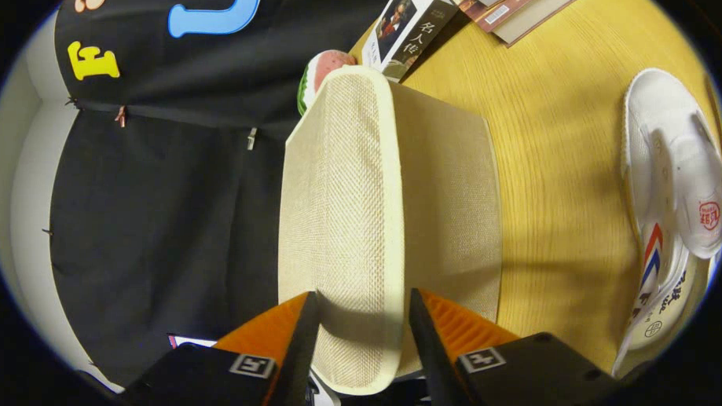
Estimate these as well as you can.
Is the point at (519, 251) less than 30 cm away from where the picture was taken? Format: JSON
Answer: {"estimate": true}
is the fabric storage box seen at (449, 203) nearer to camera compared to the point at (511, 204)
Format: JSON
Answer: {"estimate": true}
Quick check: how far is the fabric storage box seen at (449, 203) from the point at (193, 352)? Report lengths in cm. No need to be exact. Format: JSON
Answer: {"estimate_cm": 20}
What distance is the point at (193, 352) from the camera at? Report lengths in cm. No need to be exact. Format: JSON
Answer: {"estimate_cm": 6}
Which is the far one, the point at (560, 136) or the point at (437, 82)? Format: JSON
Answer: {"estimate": "point at (437, 82)"}
